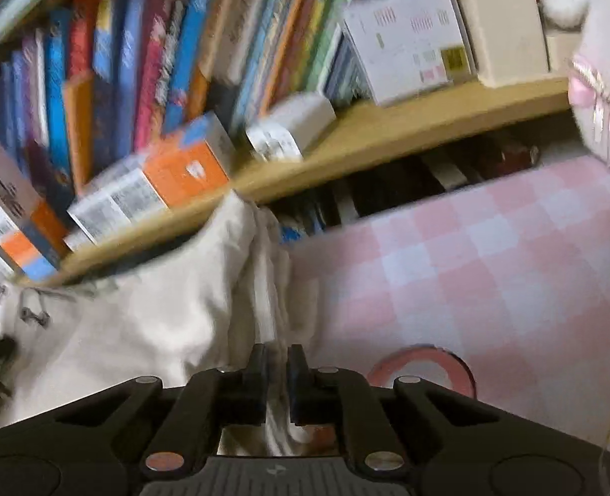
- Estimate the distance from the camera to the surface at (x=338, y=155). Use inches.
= 9.3
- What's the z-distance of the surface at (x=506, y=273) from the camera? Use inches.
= 6.7
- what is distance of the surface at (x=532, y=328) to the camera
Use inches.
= 5.7
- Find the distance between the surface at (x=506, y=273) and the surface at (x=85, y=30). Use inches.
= 13.2
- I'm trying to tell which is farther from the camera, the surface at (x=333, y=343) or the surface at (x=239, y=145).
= surface at (x=239, y=145)
